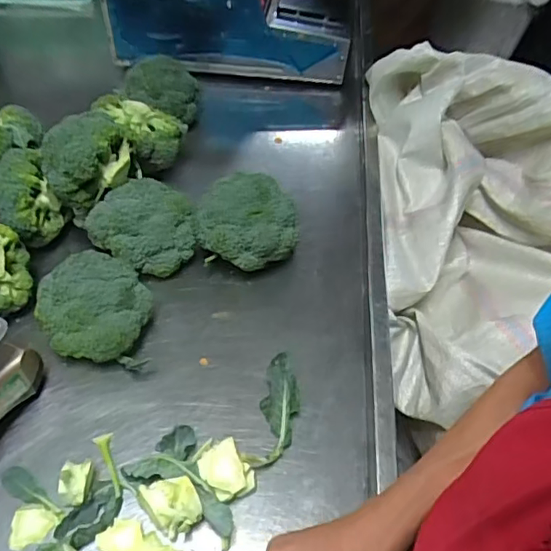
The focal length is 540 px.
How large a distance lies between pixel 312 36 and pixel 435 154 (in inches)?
12.96

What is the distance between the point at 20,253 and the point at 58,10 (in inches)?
25.57

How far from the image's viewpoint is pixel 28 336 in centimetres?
64.0

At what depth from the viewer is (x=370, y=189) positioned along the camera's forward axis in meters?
0.852

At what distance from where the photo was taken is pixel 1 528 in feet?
1.625

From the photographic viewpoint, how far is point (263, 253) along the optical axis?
2.256ft

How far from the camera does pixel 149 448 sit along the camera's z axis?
0.565 m

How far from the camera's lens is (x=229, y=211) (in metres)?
0.671

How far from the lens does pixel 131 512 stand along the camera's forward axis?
1.732 ft

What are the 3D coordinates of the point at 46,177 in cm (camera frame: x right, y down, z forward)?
(-29.0, -12.3, 67.1)

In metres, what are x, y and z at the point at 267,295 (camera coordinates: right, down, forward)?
(-0.011, 0.027, 0.710)

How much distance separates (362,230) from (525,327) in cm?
25.1

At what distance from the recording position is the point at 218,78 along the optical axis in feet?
3.332

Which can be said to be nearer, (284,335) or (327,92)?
(284,335)

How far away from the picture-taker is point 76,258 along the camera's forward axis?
590 mm

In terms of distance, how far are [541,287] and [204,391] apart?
548mm

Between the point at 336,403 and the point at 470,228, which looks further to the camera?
the point at 470,228

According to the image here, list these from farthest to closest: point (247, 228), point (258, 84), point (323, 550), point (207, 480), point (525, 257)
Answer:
point (258, 84), point (525, 257), point (247, 228), point (207, 480), point (323, 550)

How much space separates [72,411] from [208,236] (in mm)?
267

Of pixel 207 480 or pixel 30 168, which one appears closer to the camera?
pixel 207 480

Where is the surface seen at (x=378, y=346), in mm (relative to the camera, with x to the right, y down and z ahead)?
(114, 81, 620)

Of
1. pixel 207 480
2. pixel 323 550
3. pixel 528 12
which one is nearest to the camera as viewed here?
pixel 323 550

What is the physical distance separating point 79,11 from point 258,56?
15.30 inches
